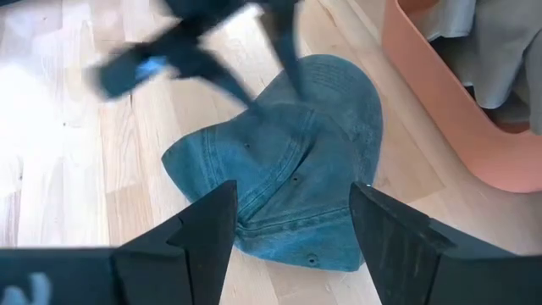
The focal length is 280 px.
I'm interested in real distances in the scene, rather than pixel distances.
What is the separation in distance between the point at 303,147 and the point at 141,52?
0.136 meters

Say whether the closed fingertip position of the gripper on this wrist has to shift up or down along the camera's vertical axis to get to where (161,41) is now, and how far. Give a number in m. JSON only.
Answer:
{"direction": "up", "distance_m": 0.088}

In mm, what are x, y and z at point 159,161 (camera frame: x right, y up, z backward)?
(-124, -9, -307)

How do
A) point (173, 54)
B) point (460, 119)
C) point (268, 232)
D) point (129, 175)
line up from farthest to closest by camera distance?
1. point (129, 175)
2. point (460, 119)
3. point (268, 232)
4. point (173, 54)

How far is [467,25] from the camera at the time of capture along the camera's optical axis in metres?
0.198

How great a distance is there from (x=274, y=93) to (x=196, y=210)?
18.9cm

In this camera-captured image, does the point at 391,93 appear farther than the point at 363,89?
Yes

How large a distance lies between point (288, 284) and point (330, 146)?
0.125 metres

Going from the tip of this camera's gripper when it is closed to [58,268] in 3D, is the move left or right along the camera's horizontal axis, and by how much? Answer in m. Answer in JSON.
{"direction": "left", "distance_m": 0.037}

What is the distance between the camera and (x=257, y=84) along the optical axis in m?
0.341

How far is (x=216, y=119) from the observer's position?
0.324 meters

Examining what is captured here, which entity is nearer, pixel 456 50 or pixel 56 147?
pixel 456 50

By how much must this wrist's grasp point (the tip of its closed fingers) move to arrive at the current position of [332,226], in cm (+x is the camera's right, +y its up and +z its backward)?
(3.6, -3.7, -9.7)

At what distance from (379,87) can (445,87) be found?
81 mm

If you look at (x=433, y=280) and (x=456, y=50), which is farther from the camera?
(x=456, y=50)

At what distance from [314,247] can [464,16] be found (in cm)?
20.0

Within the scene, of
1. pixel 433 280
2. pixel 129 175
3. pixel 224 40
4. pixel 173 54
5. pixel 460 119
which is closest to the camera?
pixel 433 280

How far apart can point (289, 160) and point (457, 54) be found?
166 mm

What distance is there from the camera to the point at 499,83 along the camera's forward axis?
0.589 feet

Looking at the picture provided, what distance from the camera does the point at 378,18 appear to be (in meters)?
0.368

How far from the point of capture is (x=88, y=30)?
419 millimetres

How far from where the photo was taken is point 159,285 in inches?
1.77

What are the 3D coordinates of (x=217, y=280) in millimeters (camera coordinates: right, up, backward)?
(-15, -36, -78)

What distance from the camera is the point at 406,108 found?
303 millimetres

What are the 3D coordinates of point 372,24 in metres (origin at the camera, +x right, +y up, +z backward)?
(0.136, 0.172, -0.365)

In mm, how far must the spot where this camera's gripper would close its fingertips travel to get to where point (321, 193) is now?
110

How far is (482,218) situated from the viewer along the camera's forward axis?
0.245 meters
